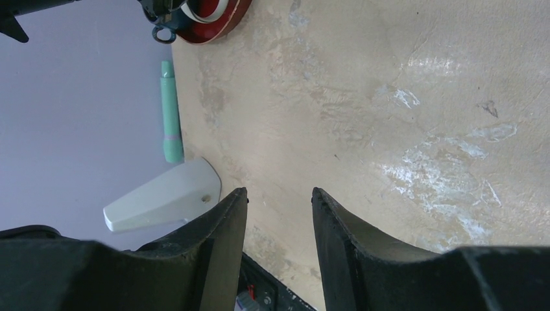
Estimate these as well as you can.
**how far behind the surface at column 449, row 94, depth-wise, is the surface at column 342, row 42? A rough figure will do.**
0.06 m

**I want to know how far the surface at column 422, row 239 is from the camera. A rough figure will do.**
0.29 m

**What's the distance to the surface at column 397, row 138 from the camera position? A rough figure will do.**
0.28 m

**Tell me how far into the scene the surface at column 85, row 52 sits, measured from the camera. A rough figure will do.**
0.52 m

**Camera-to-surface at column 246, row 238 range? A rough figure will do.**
0.55 m

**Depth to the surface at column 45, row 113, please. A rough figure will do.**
0.51 m

